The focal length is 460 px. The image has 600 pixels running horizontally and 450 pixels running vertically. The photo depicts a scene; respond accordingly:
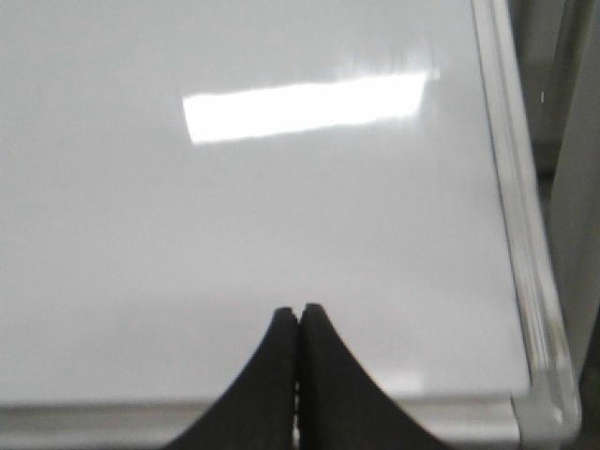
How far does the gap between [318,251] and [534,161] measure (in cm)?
13.0

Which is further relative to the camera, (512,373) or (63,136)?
(63,136)

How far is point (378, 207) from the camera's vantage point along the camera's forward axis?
25.1 centimetres

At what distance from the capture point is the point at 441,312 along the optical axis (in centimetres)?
23.0

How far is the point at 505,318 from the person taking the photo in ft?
0.752

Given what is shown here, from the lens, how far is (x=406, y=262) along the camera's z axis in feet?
0.786

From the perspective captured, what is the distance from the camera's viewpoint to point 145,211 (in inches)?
9.77

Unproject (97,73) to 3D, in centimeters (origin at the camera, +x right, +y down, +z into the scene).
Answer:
(-12.0, -8.2, 26.9)

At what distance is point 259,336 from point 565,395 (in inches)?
5.76

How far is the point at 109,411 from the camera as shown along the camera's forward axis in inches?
8.47

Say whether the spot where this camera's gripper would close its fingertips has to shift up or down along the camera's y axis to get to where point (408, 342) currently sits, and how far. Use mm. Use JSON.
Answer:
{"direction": "down", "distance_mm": 31}

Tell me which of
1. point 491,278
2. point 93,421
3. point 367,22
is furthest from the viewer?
point 367,22

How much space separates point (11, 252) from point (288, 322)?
0.194 m

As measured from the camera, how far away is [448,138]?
0.264 meters

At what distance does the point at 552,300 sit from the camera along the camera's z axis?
0.230m

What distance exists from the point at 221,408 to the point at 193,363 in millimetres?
161

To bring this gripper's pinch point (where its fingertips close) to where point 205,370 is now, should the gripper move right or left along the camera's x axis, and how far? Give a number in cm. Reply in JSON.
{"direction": "left", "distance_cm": 4.8}

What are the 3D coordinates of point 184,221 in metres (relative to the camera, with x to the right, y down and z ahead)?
(-0.064, 0.004, 0.247)

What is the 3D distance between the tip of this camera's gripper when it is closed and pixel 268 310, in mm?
117

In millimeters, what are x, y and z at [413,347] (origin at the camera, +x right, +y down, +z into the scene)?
(54, 64, 225)

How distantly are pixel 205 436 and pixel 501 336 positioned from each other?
0.198m

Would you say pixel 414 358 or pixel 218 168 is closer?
pixel 414 358

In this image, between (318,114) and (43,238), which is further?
(318,114)

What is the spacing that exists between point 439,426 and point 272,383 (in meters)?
0.162

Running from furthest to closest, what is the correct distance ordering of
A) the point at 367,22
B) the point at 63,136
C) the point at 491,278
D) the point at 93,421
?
the point at 367,22, the point at 63,136, the point at 491,278, the point at 93,421

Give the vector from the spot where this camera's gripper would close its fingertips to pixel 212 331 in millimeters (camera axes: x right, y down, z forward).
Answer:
(-46, 26, 110)

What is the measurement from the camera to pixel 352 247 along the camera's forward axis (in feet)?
0.797
